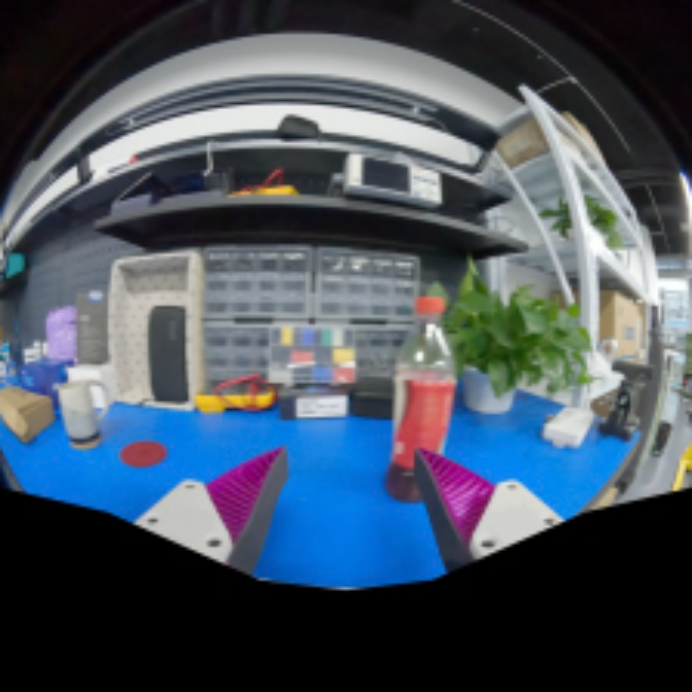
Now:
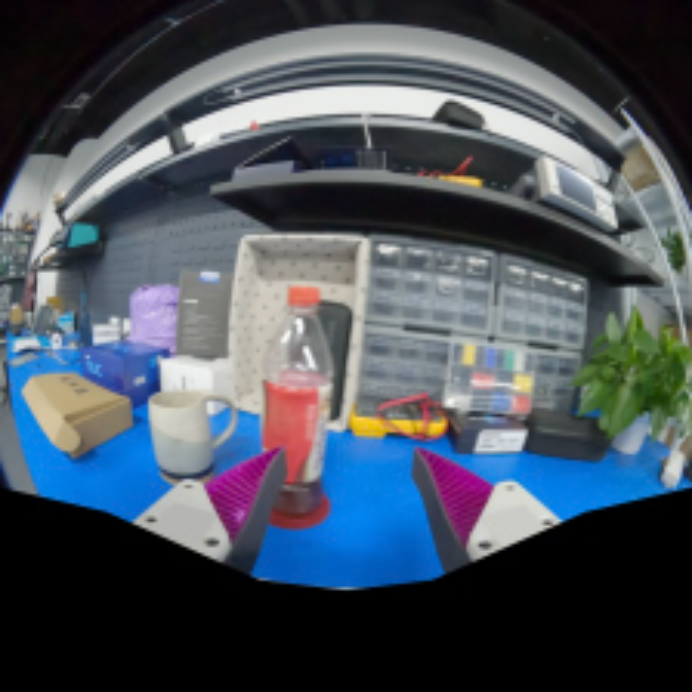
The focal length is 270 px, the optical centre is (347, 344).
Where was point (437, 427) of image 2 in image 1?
[263, 399]
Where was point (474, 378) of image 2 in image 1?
[293, 355]
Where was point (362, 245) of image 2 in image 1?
[191, 258]
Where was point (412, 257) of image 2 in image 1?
[238, 261]
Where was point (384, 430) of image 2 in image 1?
[222, 406]
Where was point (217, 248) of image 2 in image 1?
[104, 270]
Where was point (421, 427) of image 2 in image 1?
[250, 400]
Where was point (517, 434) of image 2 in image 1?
[336, 399]
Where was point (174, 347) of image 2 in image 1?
[76, 358]
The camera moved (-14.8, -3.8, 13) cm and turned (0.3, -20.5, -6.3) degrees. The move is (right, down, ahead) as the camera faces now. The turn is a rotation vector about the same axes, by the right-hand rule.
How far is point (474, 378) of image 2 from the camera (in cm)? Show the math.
In image 1: (293, 355)
Lens distortion: too large to triangulate
Depth by eye ≈ 46.7 cm
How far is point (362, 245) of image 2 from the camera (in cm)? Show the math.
In image 1: (191, 258)
Lens distortion: too large to triangulate
Depth by eye ≈ 43.8 cm
